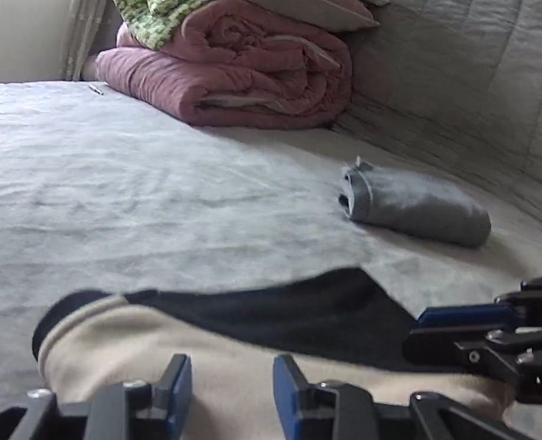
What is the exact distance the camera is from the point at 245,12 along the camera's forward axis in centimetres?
95.6

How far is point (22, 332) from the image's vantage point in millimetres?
225

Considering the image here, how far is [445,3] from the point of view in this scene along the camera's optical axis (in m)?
1.013

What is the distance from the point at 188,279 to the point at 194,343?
0.507 ft

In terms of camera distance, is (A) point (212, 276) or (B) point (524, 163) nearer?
(A) point (212, 276)

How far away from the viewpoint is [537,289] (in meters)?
0.203

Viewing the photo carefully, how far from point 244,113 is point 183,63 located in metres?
0.186

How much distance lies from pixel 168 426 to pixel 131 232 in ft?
1.012

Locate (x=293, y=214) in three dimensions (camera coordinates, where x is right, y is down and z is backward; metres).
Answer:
(0.026, -0.007, -0.517)

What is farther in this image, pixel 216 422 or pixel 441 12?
pixel 441 12

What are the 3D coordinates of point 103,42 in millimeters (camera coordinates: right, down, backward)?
(-877, -982, -2124)

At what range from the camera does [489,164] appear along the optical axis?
0.882 metres

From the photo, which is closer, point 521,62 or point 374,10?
point 521,62

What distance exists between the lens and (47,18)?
2.000 m

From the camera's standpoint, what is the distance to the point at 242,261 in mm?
381

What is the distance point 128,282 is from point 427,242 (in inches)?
15.07

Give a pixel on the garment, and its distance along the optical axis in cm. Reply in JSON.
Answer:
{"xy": [236, 346], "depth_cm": 18.7}

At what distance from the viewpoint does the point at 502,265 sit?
0.529m
